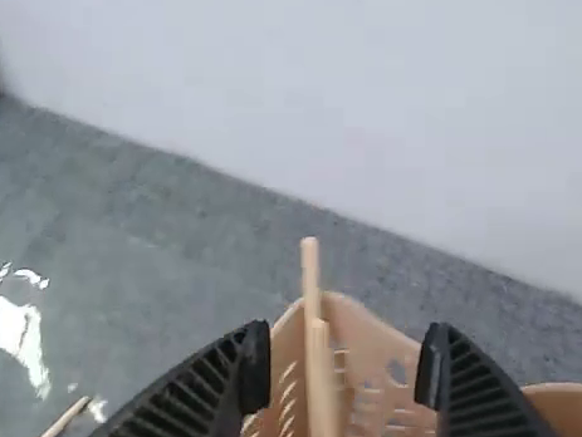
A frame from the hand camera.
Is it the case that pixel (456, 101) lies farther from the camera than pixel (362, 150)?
No.

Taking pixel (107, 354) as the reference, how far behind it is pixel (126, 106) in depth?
Roughly 116 mm.

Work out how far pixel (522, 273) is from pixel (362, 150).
Roughly 147 mm.

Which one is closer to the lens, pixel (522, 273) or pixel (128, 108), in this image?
Pixel (522, 273).

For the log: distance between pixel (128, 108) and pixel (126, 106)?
Roughly 3 mm.

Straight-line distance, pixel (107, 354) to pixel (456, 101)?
Roughly 267 mm.

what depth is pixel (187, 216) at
Roughly 440 mm.

